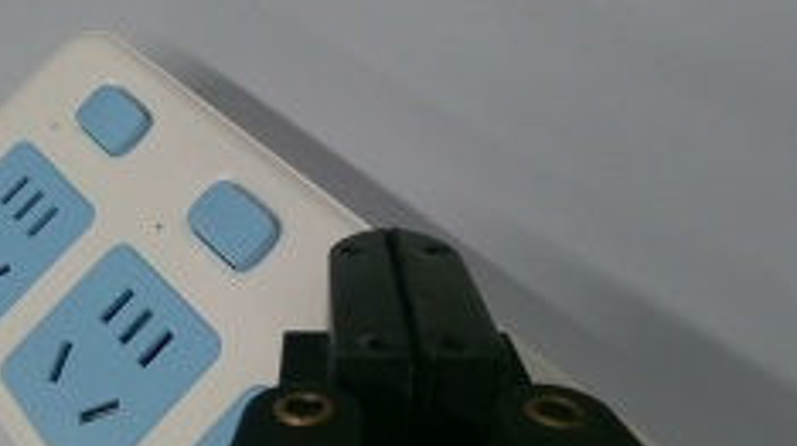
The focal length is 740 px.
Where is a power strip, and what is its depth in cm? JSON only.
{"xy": [114, 240], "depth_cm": 14.3}
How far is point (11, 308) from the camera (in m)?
0.14
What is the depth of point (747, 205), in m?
0.14
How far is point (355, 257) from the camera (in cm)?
9.6
